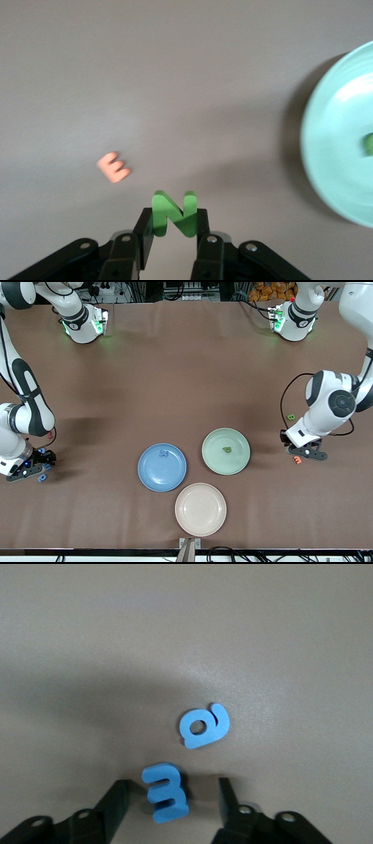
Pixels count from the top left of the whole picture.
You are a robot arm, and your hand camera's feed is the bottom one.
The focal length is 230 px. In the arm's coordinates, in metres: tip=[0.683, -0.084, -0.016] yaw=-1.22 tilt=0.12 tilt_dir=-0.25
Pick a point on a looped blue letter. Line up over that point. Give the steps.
Looped blue letter: at (204, 726)
Spot straight below the gripper: (172, 787)
Error right in the picture: about 0.022 m
Error up in the picture: about 0.044 m
Picture right, in the arm's axes = (cos(yaw), sin(yaw)) = (cos(-1.22), sin(-1.22)) = (0.344, -0.939)
Picture up, in the arm's axes = (-sin(yaw), cos(yaw)) = (0.939, 0.344)
Move = error right * picture right + error up * picture up = 0.022 * (0.344, -0.939) + 0.044 * (0.939, 0.344) = (0.049, -0.006) m
Target = tip + move = (0.683, -0.084) + (0.049, -0.006) = (0.732, -0.090) m
Length of the move = sqrt(0.049^2 + (-0.006)^2) = 0.049 m
Lined up to begin with (within 0.02 m)? 0.049 >= 0.02, so no
